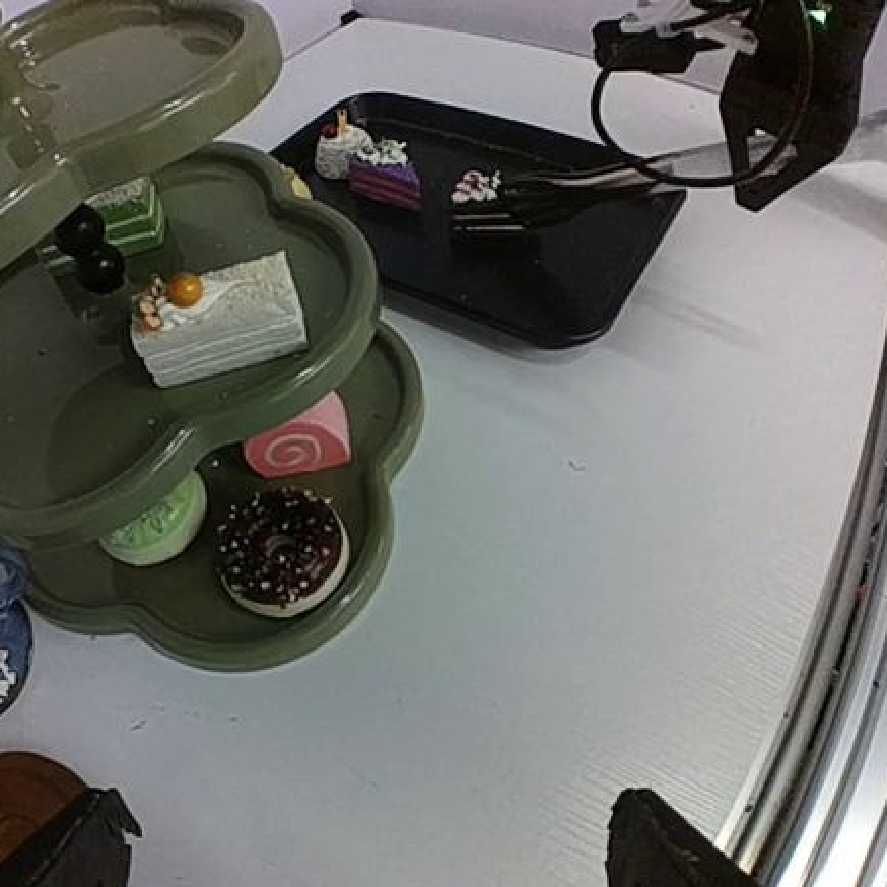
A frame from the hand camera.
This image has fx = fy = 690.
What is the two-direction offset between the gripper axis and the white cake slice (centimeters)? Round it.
That's 5 centimetres left and 3 centimetres up.

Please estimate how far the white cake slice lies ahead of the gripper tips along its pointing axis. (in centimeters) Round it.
Something like 20 centimetres.

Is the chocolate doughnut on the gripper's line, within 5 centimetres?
no

